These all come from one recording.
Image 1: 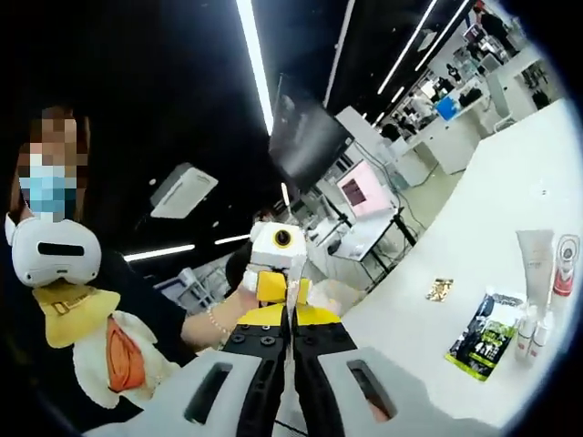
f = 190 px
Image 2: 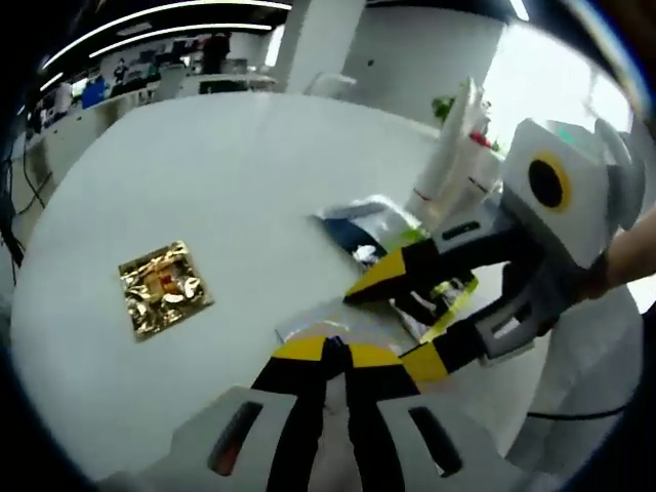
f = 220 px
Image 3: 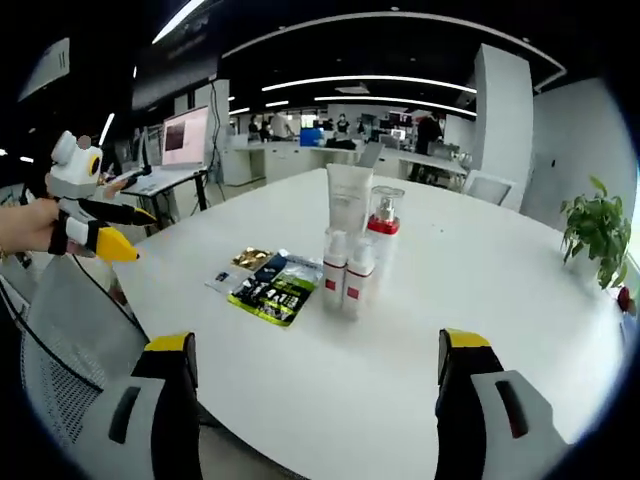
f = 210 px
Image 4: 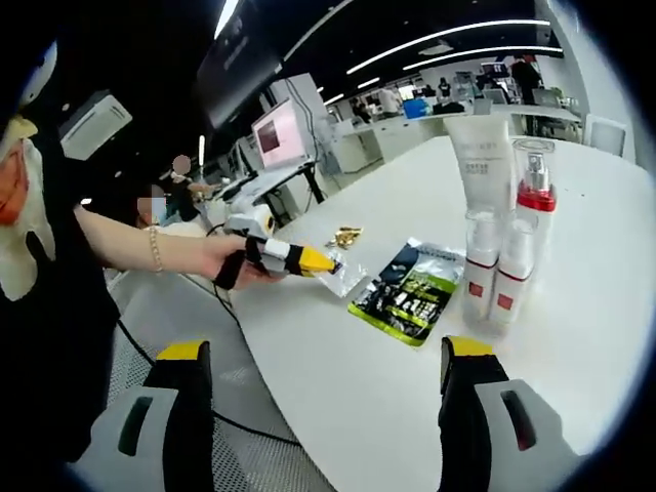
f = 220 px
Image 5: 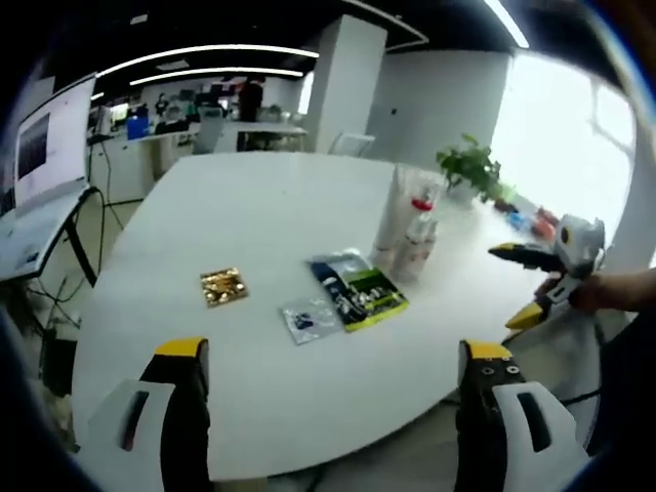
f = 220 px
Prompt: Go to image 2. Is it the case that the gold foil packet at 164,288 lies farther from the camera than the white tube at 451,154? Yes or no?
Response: No

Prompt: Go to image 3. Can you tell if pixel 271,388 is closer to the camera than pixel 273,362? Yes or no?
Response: Yes

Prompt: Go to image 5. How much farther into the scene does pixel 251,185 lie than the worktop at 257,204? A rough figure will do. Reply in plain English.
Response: Depth-wise, pixel 251,185 exceeds the worktop at 257,204 by 9 cm.

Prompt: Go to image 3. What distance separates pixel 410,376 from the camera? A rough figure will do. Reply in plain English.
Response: Looking through the camera, pixel 410,376 is about 19 cm away.

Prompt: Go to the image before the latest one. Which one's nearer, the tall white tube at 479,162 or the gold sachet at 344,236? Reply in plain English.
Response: The tall white tube at 479,162 and the gold sachet at 344,236 differ in depth, and the closer of them is the tall white tube.

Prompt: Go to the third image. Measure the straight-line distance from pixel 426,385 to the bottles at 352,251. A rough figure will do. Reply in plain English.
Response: The segment joining pixel 426,385 and the bottles at 352,251 has a length of 19 cm.

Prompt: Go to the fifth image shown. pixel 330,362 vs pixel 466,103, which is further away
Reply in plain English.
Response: Seen from the camera, of pixel 330,362 and pixel 466,103 the further one is pixel 466,103.

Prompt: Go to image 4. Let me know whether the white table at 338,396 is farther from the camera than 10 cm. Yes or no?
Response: Yes

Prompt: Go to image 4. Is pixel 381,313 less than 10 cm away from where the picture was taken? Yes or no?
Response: No

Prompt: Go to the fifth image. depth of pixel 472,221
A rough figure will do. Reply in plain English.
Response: The range from the camera to pixel 472,221 is 76 cm.

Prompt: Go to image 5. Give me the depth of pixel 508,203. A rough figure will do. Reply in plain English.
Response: In camera coordinates, pixel 508,203 has a depth of 107 cm.

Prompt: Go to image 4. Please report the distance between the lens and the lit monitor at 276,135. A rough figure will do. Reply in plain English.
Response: The lit monitor at 276,135 has a depth from the camera of 76 cm.

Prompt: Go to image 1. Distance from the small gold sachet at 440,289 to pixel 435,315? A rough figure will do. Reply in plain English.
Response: The estimated distance from the small gold sachet at 440,289 to pixel 435,315 is 8 cm.

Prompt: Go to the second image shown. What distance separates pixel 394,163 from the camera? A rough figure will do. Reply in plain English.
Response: Pixel 394,163 is at a depth of 39 cm.

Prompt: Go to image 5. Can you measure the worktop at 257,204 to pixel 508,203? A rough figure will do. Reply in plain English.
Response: The worktop at 257,204 and pixel 508,203 are 147 cm apart.

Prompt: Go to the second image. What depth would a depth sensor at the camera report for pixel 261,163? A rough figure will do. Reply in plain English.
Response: From where the picture was taken, pixel 261,163 is about 26 cm away.

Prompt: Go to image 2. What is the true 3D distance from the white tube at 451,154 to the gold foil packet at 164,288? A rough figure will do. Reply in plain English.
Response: The distance separating the white tube at 451,154 and the gold foil packet at 164,288 is roughly 28 cm.

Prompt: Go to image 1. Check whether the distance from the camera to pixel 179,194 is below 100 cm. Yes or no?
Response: No

